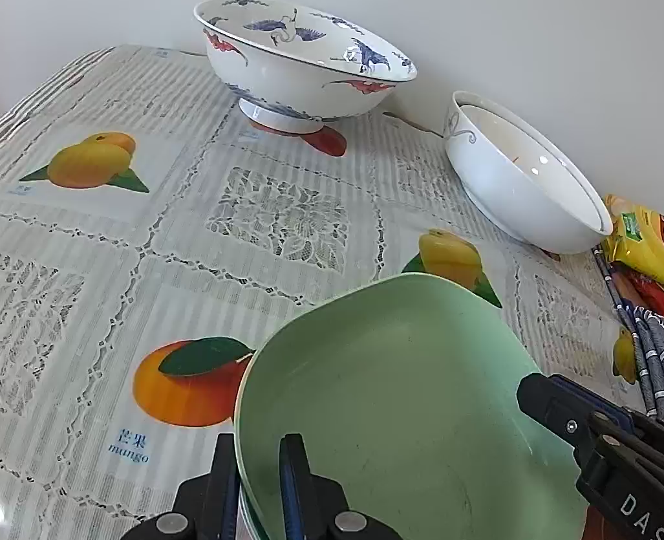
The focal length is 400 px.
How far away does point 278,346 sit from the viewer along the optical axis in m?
0.130

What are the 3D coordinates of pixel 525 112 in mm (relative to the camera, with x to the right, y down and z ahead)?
(242, -200, 423)

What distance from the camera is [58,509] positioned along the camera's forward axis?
10.1 cm

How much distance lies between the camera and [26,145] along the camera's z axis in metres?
0.213

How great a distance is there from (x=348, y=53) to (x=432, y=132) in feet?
0.446

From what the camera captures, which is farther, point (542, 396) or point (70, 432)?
point (542, 396)

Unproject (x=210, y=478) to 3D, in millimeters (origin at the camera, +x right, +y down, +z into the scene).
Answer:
(-29, 50, 84)

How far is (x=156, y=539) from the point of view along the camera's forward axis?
0.058m

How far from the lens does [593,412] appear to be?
0.411 ft

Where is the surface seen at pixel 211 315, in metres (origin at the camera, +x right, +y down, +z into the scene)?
(-0.057, 0.021, 0.181)

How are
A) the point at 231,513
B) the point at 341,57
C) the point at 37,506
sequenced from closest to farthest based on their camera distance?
the point at 231,513, the point at 37,506, the point at 341,57

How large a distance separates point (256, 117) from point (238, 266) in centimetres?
16.5

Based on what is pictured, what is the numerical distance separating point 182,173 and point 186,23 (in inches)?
9.68

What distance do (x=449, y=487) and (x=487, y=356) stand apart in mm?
60

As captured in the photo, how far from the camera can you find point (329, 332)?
14.5 cm

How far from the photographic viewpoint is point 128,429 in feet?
0.439

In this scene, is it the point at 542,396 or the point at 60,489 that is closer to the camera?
the point at 60,489

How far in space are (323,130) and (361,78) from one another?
0.103 meters

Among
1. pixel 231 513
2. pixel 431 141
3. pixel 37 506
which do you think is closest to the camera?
pixel 231 513

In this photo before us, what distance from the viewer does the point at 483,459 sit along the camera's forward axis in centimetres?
15.0

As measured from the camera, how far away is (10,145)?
0.208 metres

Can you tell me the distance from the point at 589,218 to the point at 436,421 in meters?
0.326
